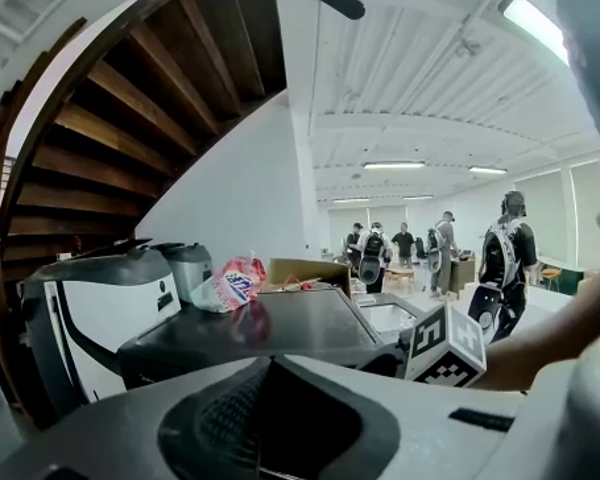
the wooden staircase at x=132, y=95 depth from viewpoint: 77.6 centimetres
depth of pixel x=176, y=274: 116.6 centimetres
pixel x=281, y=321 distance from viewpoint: 52.3 centimetres
